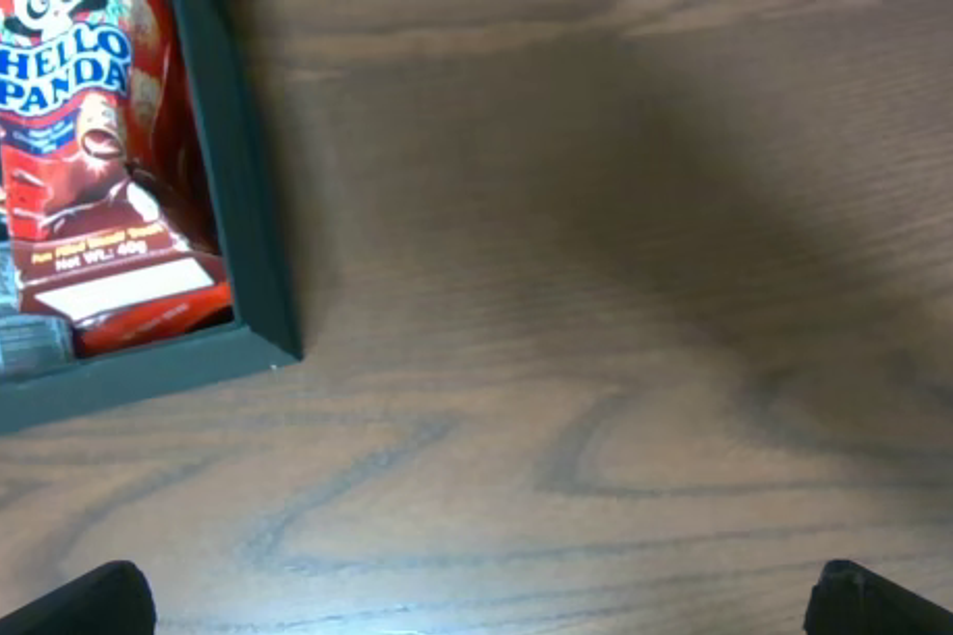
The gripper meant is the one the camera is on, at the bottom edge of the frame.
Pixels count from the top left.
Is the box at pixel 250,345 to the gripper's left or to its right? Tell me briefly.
My answer: left.
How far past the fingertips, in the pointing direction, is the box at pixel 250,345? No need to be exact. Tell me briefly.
17 centimetres ahead.
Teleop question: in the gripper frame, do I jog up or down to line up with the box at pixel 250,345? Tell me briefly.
The gripper should go down.
